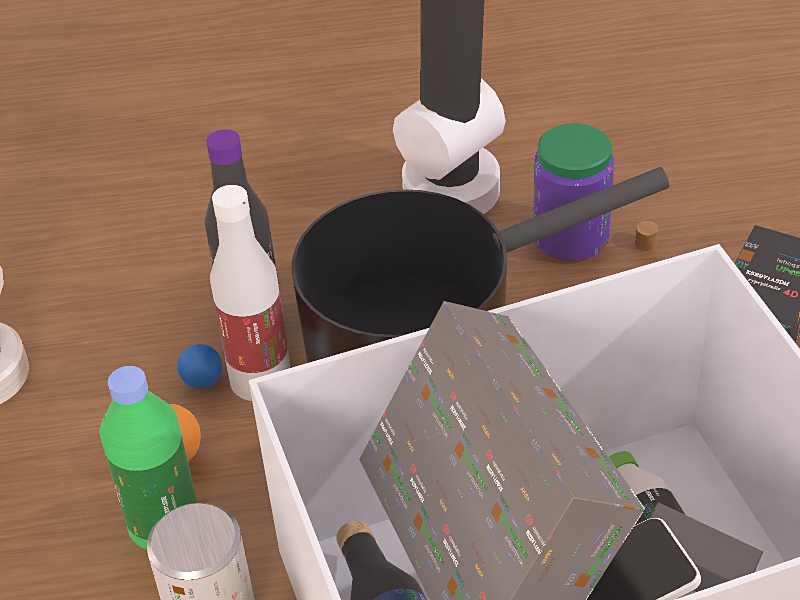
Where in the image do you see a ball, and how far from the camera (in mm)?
(199, 366), 1400 mm

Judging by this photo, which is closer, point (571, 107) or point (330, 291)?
point (330, 291)

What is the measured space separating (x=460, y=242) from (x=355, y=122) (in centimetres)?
31.1

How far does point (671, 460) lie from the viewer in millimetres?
1334

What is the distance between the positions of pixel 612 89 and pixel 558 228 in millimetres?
394

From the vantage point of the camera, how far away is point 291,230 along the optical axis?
1586mm

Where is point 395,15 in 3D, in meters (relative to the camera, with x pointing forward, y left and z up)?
(1.865, 0.006, 0.357)

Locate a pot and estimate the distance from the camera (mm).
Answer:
(418, 260), 1504 mm

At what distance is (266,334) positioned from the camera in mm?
1357

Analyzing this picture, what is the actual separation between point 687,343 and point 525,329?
0.558 ft

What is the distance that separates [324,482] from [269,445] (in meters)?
0.134

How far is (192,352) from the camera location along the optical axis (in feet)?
4.610

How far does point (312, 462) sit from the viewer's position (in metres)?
1.217

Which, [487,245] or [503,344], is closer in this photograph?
[503,344]

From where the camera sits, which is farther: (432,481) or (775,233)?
(775,233)

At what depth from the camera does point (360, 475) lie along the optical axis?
4.098 ft

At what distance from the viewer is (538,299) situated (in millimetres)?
1181

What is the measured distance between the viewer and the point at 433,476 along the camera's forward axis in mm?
1081

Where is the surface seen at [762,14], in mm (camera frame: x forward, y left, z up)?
(1826, -445, 351)
